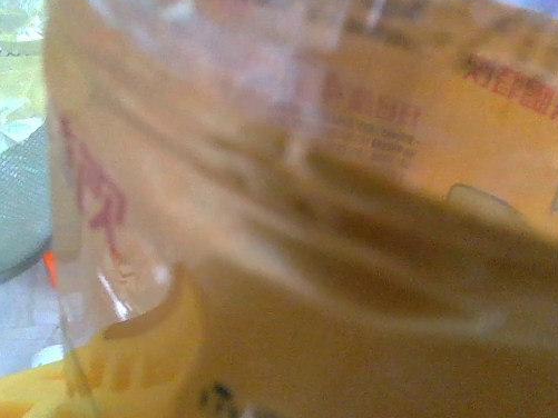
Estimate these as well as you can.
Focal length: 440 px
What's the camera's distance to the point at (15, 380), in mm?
74

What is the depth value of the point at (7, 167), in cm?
21.3

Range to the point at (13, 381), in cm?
7.4

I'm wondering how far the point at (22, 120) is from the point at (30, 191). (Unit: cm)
9.1

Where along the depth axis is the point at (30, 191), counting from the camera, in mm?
248

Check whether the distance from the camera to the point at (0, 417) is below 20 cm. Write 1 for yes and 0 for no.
1

